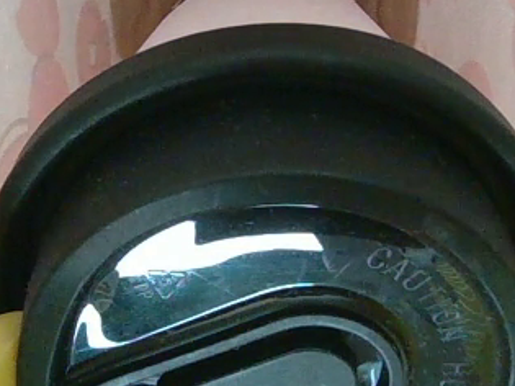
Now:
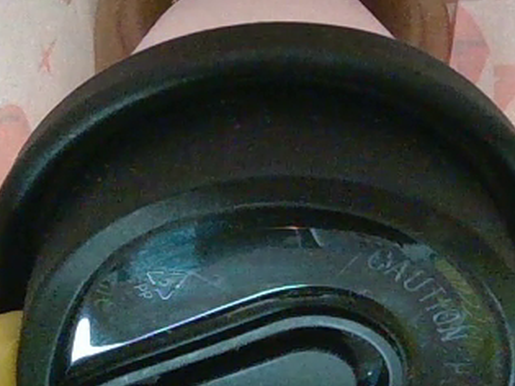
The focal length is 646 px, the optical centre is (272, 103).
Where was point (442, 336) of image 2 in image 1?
moved
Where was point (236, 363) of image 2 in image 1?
moved
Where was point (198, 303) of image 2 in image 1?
moved
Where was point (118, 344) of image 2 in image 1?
moved
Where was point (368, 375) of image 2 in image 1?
moved
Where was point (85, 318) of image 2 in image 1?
moved
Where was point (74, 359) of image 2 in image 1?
moved
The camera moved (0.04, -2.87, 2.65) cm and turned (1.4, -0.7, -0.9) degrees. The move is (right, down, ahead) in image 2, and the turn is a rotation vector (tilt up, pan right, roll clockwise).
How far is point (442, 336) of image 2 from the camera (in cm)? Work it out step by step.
Match in image 1: it moved, so can't triangulate
Depth by eye ≈ 7.8 cm
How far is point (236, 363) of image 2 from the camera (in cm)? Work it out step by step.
Match in image 1: it moved, so can't triangulate
Depth by eye ≈ 7.9 cm
